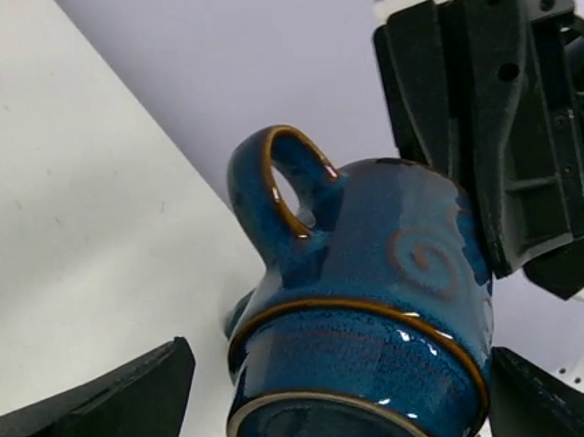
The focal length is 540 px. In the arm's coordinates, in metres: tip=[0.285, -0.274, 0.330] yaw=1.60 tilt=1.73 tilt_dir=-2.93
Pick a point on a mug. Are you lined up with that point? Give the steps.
Mug: at (359, 371)
Where the gripper would land if lowered vertically: (335, 354)
Offset right in the image ≈ -0.016 m (as if seen from straight overhead; perspective puts the point's pixel right of the landing spot)
Offset up in the image ≈ -0.035 m
Image right, in the arm's axes = (cos(yaw), sin(yaw)) = (cos(1.60), sin(1.60)) = (-0.029, 1.000)
Image up, in the arm's axes = (-sin(yaw), cos(yaw)) = (-1.000, -0.029)
Move = offset right × image right + offset up × image up = -0.016 × (-0.029, 1.000) + (-0.035) × (-1.000, -0.029) = (0.035, -0.015) m
Target = tip + move = (0.285, -0.274) + (0.035, -0.015) = (0.320, -0.289) m
Distance to move = √(0.035² + (-0.015)²) = 0.038 m
Lined up (within 0.02 m)? 0.038 ≥ 0.02, so no
